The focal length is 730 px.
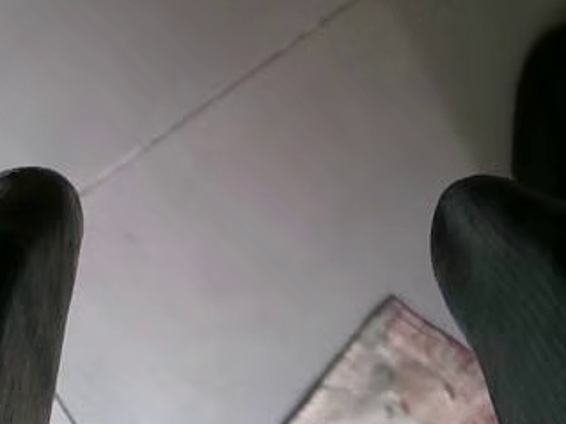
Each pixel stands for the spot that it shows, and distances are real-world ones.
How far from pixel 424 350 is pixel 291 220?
0.426 ft

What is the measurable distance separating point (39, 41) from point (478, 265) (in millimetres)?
493

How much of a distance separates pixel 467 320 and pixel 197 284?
44.5 centimetres

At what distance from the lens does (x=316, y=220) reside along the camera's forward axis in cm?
52.5

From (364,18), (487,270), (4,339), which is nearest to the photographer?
(4,339)

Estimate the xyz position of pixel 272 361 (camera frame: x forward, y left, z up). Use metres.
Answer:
(0.536, 0.008, -0.107)

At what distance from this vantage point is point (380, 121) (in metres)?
0.517

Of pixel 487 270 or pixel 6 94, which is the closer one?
pixel 487 270

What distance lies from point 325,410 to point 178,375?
110mm

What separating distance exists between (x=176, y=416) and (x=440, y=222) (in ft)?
1.557

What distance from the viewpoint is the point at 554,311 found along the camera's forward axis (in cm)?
7.4

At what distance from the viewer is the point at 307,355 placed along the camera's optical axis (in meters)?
0.534

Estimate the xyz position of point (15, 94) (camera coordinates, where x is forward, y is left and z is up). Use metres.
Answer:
(0.526, 0.201, 0.088)

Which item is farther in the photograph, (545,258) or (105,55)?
(105,55)

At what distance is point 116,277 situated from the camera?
21.14 inches

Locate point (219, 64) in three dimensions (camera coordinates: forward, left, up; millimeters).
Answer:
(514, 46, 106)

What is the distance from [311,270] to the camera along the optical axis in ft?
1.734

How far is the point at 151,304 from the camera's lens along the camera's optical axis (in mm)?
537

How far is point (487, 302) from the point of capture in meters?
0.091

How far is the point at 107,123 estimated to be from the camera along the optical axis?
52.3 centimetres

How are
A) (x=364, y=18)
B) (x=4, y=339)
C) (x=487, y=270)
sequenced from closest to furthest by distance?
(x=4, y=339) → (x=487, y=270) → (x=364, y=18)

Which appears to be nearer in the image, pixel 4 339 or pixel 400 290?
pixel 4 339

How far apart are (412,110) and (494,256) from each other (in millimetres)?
439
